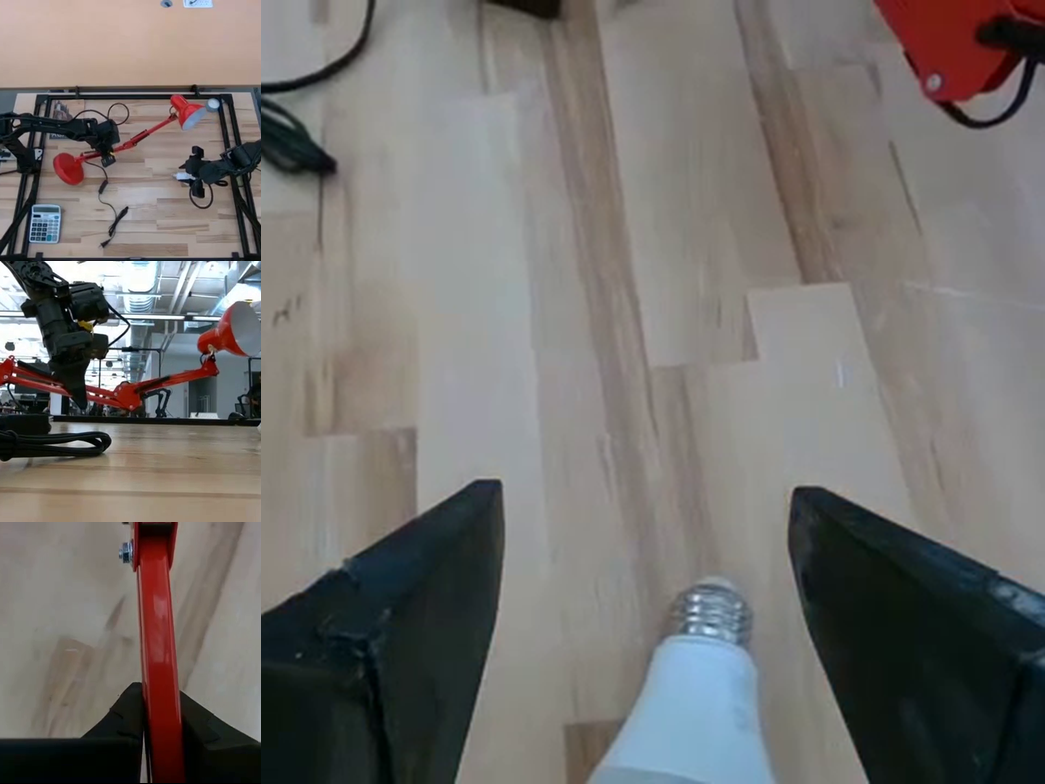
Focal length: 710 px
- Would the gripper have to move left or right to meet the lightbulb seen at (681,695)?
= right
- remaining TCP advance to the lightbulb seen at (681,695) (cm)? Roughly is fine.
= 6
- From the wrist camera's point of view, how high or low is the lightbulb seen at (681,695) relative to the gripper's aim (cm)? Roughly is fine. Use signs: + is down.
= 9
